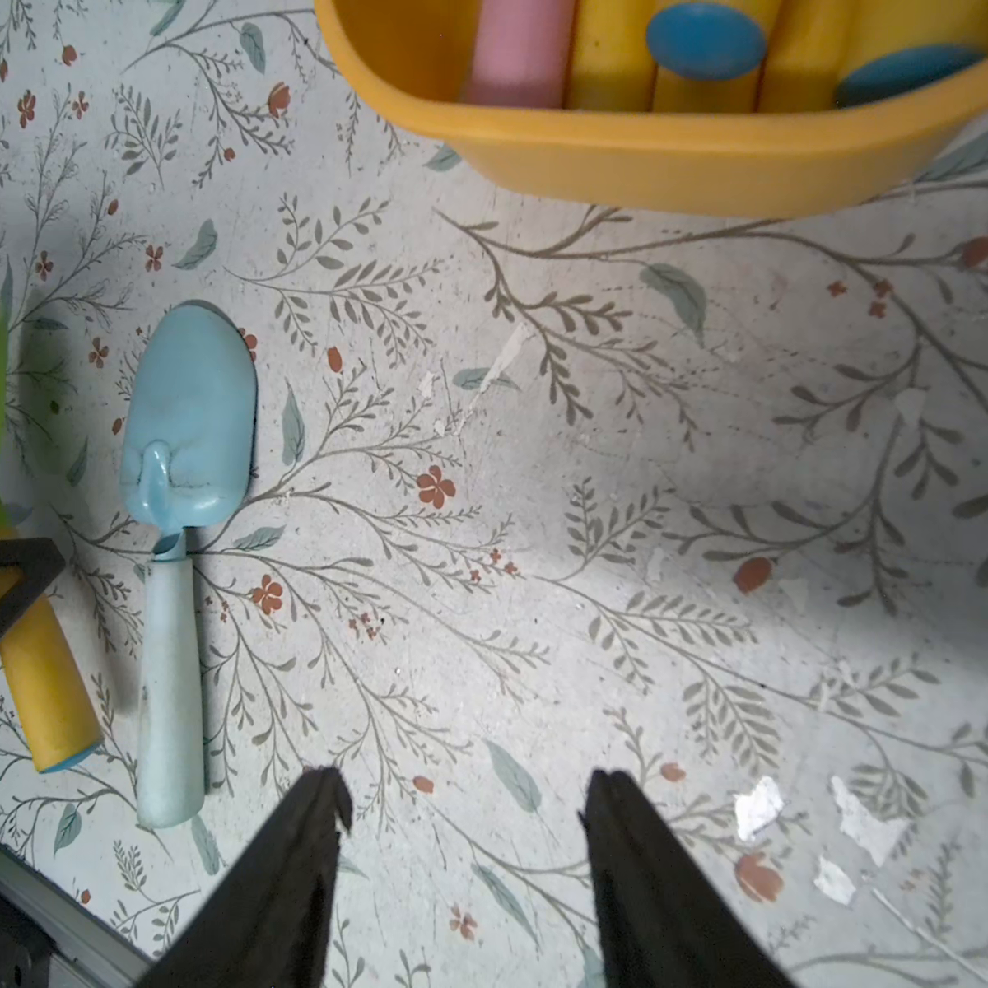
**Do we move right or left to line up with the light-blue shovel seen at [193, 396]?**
left

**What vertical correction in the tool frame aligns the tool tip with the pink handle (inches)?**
4.7 up

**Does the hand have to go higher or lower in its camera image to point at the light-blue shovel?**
up

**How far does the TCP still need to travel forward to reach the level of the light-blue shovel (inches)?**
6.1

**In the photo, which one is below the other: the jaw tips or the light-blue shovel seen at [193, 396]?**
the jaw tips

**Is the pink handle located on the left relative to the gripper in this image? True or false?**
false

